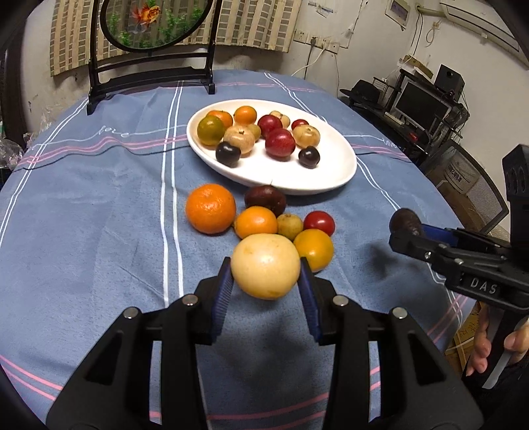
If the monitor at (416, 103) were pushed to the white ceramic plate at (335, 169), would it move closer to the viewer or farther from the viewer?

Closer.

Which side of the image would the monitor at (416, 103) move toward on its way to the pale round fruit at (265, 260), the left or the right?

Left.

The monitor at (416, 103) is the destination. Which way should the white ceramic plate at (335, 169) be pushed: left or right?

Right.

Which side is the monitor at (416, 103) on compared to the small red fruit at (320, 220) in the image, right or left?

Right.

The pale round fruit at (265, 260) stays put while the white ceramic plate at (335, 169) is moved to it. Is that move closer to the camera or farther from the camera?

Closer.

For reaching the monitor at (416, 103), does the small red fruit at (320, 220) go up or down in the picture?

Up.

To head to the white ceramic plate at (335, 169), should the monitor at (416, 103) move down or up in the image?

Down.

